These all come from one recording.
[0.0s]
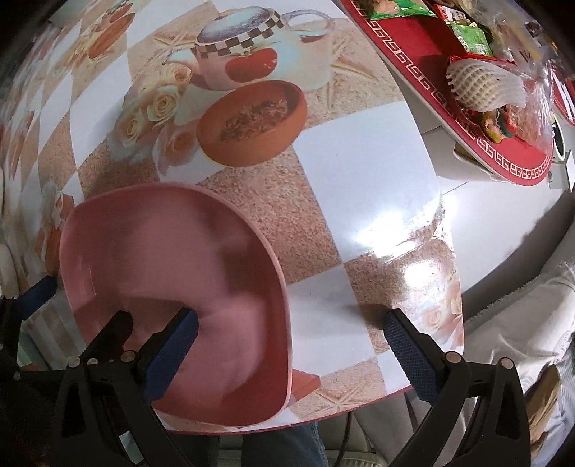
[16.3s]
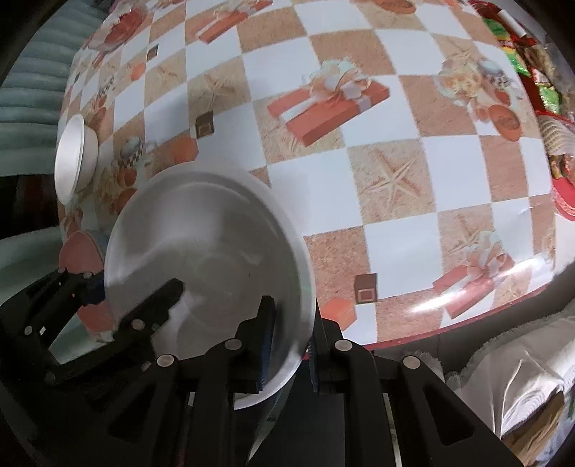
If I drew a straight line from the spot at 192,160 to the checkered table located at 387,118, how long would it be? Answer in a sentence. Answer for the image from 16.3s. Measured in 3D, the distance from the spot at 192,160 to the checkered table located at 387,118 is 17.3 centimeters.
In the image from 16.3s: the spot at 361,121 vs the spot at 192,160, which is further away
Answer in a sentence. Depth comparison of the spot at 361,121 and the spot at 192,160: the farther is the spot at 192,160.
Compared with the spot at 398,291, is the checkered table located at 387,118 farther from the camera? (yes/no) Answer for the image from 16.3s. No
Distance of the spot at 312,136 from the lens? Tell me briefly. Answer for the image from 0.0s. The depth at the spot at 312,136 is 10.1 centimeters.
